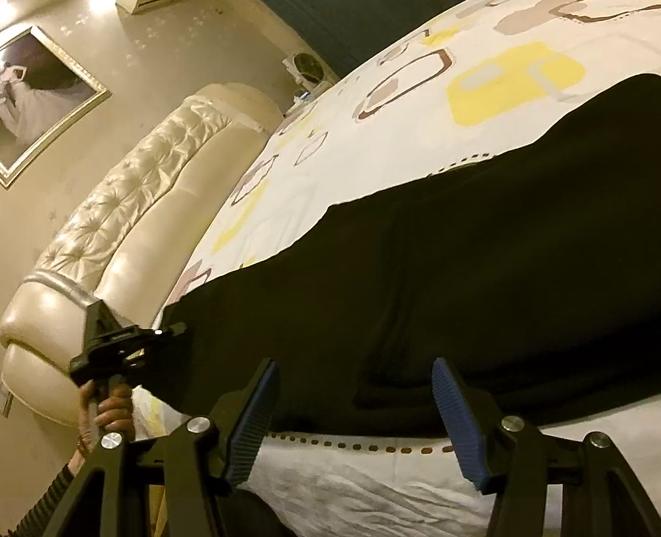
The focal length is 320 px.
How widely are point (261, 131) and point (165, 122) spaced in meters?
0.539

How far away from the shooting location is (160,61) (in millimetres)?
1615

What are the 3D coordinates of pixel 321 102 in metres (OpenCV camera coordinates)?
(-0.052, -0.759, 1.298)

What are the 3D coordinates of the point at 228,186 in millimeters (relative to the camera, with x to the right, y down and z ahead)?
(-465, -370, 1339)

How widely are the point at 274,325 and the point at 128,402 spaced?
23.9cm

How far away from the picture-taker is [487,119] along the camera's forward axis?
266mm

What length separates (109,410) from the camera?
0.919 ft

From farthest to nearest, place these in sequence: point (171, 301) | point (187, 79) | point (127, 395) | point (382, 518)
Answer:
point (187, 79) → point (171, 301) → point (127, 395) → point (382, 518)

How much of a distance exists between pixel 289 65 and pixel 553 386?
2796 mm

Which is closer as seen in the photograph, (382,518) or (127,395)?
(382,518)

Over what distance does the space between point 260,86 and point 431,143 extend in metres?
2.368

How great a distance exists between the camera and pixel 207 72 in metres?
1.865

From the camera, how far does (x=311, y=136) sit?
859 millimetres

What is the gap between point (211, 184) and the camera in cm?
129.3

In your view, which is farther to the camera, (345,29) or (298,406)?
(345,29)

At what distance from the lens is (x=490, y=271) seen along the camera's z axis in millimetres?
141

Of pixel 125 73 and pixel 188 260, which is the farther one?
pixel 125 73

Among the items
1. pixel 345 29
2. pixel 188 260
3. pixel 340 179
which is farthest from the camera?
pixel 345 29

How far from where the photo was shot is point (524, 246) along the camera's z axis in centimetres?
13.0

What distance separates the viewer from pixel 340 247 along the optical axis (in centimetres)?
27.3

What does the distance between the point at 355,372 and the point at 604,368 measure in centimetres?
13.6

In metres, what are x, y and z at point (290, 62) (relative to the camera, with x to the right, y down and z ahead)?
(-0.375, -1.735, 2.228)

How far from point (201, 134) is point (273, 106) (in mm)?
580
